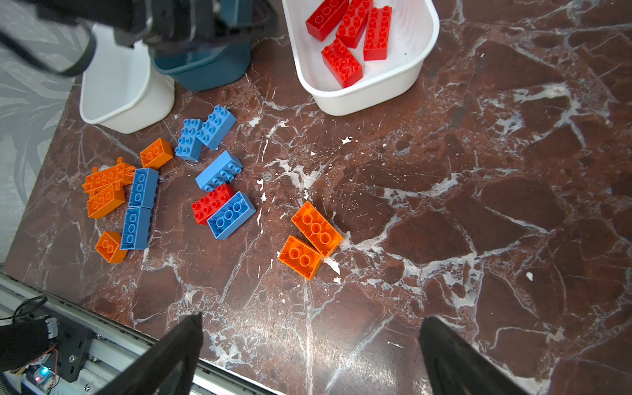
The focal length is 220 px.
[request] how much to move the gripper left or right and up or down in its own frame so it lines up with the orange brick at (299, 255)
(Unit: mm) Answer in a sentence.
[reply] To line the gripper up with the orange brick at (299, 255) in its own frame, it should move 7 mm to the left and 94 mm down.
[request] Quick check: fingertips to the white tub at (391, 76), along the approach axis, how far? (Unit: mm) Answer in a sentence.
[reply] In the pointing direction, the distance still to close between the jaws and the white tub at (391, 76) is 212 mm.
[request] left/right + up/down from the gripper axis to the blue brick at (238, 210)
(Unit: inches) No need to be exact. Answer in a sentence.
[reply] In gripper coordinates, pointing the fingers straight at the blue brick at (238, 210) calls for a shift of 4 in to the left and 3 in down.
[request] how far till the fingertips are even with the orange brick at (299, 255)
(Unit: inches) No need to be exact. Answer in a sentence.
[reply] For the fingertips to be even with the orange brick at (299, 255), the arm must advance 6 in.
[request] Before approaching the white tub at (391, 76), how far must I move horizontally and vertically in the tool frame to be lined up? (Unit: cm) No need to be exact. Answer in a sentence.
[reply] The in-plane displacement from the gripper axis to the white tub at (391, 76) amounts to 10 cm to the right and 9 cm up.
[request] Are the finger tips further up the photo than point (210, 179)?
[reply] No.
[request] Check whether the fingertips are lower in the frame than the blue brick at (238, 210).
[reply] Yes.
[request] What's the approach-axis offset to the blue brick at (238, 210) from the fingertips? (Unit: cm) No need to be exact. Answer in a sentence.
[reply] In the pointing direction, the distance still to close between the jaws and the blue brick at (238, 210) is 22 cm.
